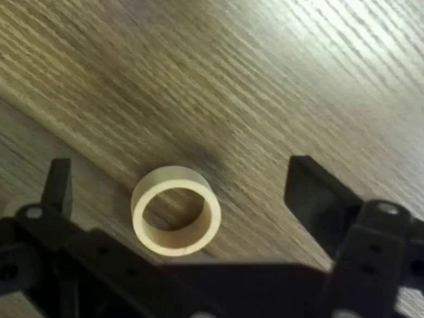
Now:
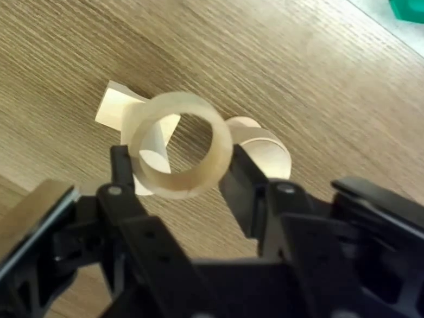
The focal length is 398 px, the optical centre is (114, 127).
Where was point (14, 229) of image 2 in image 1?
on the gripper
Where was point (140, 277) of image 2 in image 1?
on the gripper
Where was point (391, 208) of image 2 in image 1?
on the gripper
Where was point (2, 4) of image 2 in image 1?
out of view
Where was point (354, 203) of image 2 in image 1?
on the gripper
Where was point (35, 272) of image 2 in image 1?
on the gripper
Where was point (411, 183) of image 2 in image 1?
out of view
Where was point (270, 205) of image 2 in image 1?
on the gripper
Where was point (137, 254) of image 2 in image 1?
on the gripper
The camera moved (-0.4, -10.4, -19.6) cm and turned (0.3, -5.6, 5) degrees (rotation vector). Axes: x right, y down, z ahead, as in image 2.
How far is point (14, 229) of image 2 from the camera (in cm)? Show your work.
Same point in image 1: it moves with the camera, so can't triangulate
Estimated depth ≈ 10.7 cm
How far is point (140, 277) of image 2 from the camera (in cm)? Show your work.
Same point in image 1: it moves with the camera, so can't triangulate
Estimated depth ≈ 8.4 cm
